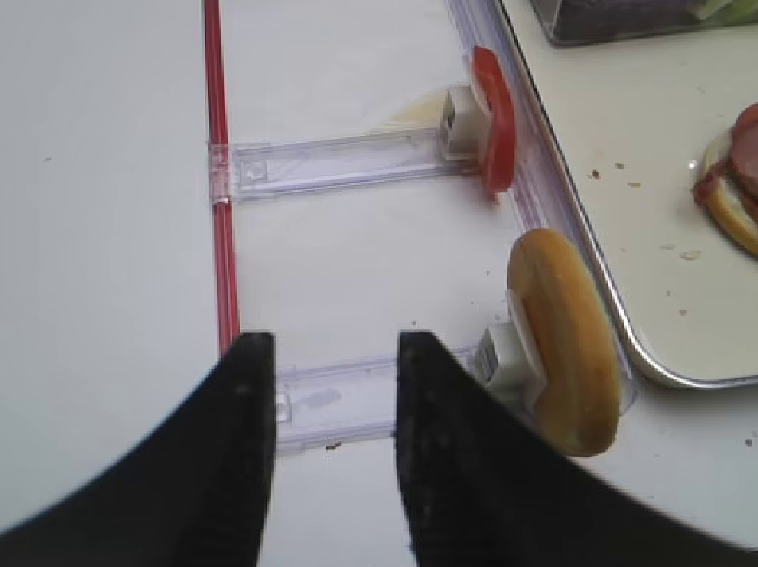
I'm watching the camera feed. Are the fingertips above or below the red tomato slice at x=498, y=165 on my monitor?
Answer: below
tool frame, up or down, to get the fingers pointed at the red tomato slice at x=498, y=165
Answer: down
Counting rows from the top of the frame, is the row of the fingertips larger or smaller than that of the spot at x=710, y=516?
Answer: smaller
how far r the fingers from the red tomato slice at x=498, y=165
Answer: 10.1in
